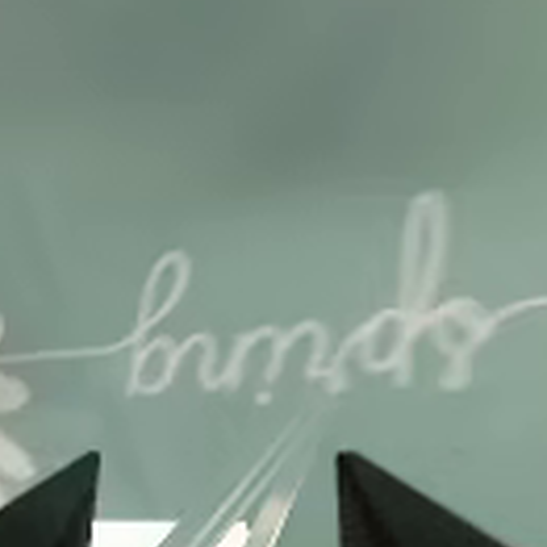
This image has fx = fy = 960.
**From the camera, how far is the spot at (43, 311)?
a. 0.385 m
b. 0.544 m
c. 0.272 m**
c

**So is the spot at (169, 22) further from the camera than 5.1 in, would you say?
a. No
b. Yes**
b

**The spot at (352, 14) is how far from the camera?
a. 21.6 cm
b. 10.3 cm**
a

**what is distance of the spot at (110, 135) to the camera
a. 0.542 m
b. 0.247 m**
b

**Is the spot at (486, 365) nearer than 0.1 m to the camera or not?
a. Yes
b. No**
b

